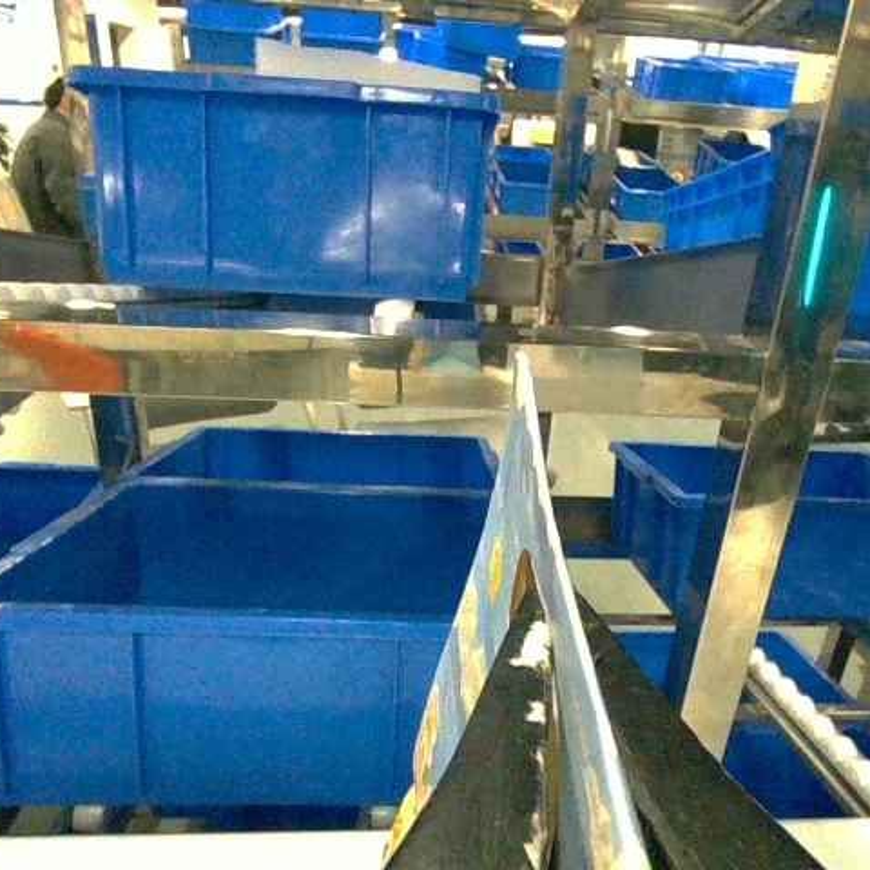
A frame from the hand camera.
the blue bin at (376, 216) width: 0.167 meters
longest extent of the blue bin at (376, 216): 0.319 meters
